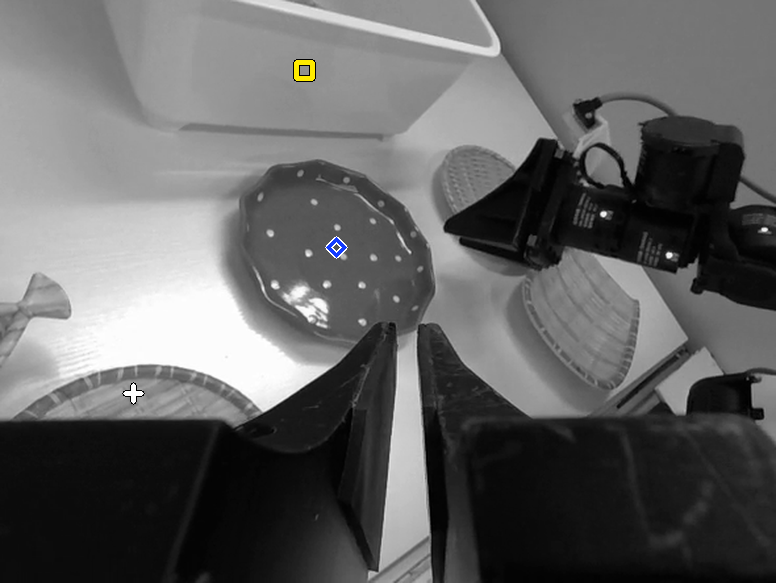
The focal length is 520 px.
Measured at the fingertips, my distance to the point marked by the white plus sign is 26 cm.
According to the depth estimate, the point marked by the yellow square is 43 cm from the camera.
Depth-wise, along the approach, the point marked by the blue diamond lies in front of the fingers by 24 cm.
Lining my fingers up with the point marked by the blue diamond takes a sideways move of 8 cm left.
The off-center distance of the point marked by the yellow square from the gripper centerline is 9 cm left.
